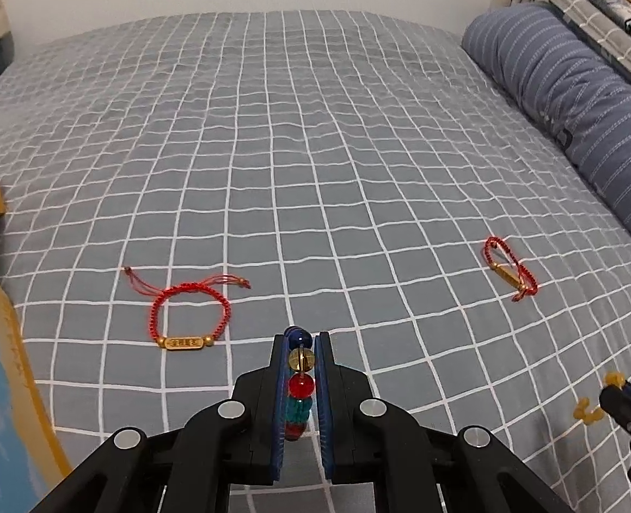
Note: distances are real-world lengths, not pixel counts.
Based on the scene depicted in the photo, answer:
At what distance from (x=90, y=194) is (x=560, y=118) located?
86.8cm

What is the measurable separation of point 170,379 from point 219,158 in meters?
0.28

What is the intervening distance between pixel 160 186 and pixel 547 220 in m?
0.51

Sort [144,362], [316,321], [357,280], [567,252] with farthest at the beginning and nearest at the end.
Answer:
[567,252], [357,280], [316,321], [144,362]

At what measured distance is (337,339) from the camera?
24.6 centimetres

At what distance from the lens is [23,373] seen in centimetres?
17.2

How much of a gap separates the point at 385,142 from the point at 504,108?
1.496 ft

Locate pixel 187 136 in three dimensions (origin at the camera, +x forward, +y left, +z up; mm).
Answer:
(426, 178, 170)

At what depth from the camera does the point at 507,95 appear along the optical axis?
733mm

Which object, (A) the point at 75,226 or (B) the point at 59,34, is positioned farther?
(B) the point at 59,34

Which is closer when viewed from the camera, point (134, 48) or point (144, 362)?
point (144, 362)

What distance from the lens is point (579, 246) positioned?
360 mm

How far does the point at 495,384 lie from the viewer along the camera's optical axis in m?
0.23

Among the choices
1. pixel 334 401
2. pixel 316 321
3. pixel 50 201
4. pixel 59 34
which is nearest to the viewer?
pixel 334 401

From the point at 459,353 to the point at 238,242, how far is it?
0.22m

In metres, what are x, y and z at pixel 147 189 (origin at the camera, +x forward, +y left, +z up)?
(0.341, 0.189, 0.077)

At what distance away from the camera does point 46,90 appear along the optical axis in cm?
54.1

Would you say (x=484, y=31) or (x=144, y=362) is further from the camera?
(x=484, y=31)

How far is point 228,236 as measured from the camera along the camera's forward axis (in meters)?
0.31

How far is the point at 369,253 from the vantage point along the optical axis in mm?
311

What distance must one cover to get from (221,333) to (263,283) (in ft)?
0.18

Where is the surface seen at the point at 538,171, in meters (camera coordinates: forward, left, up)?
(0.488, -0.400, 0.154)

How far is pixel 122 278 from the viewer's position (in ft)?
0.84
